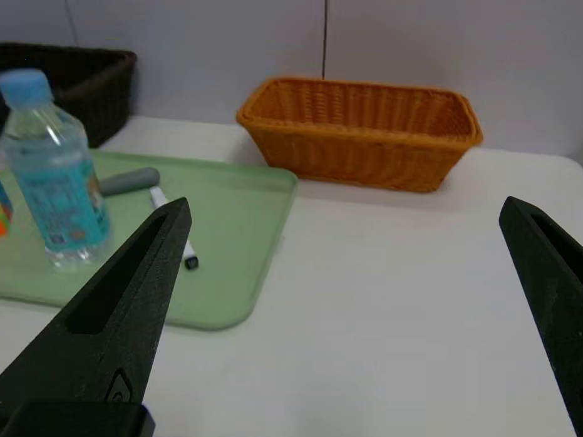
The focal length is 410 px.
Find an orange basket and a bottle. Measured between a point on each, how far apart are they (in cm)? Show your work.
Orange basket: at (357, 133), depth: about 45.5 cm
Bottle: at (42, 138), depth: about 31.7 cm
Difference in the image plane: about 26.6 cm
Depth difference = 45.5 - 31.7 = 13.8 cm
Total distance = sqrt(difference in the image plane^2 + depth difference^2) = sqrt(26.6^2 + 13.8^2) = 30.0 cm
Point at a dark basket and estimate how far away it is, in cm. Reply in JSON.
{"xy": [95, 94], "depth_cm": 55.4}
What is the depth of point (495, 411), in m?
0.28
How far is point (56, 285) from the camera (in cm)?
36.6
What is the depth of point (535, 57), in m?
0.56
